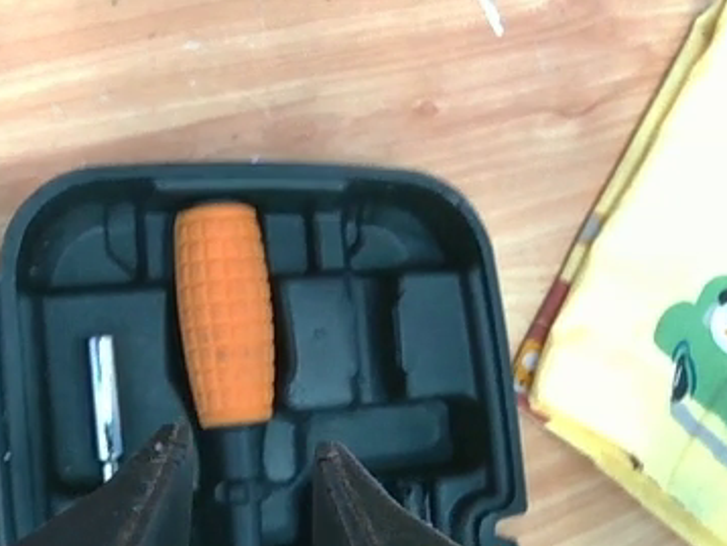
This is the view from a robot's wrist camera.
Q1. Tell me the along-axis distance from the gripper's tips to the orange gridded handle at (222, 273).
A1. 7.8 cm

